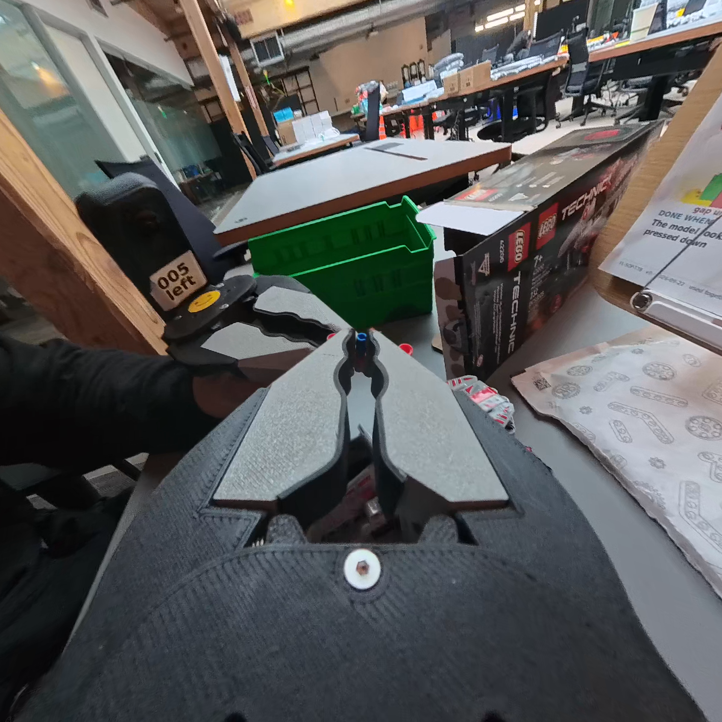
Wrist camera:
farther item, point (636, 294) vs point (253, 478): Point (636, 294)
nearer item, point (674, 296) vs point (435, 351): Point (674, 296)
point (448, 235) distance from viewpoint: 32 centimetres
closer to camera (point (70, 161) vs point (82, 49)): Point (70, 161)
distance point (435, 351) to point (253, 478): 30 centimetres
